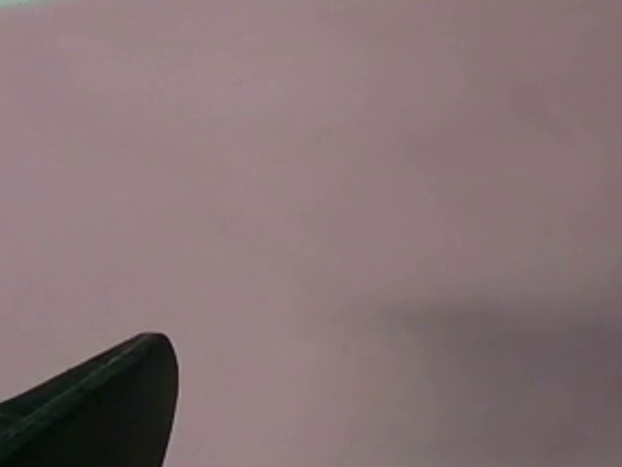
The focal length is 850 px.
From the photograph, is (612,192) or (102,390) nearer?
(102,390)

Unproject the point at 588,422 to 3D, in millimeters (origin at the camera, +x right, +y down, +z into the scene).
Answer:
(71, 48, 209)

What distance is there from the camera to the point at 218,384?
242 mm

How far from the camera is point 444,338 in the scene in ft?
0.729

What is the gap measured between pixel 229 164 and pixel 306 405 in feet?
0.231

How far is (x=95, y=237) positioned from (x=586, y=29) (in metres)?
0.150

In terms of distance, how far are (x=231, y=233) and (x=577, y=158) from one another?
0.097m

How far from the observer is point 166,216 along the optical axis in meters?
0.249

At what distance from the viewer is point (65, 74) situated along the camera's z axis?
26.2cm

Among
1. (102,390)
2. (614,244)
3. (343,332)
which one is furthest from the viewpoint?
(343,332)

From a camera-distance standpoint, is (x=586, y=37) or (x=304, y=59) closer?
(x=586, y=37)

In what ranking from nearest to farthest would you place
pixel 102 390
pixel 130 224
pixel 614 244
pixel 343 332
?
pixel 102 390 < pixel 614 244 < pixel 343 332 < pixel 130 224

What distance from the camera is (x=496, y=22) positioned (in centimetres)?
22.1

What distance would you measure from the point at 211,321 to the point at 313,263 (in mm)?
34

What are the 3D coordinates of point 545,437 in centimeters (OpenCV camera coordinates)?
(6.0, 5.3, 21.3)

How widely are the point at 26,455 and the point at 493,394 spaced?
14.1cm

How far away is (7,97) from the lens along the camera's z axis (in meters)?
0.268

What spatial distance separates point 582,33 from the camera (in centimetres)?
21.4

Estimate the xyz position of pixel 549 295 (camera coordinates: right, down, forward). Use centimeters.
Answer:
(6.2, 1.6, 21.4)

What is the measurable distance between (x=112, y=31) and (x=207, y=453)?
0.125 meters

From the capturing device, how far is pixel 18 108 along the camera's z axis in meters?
0.266

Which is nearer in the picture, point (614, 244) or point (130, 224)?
point (614, 244)

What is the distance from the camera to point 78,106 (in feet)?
0.852
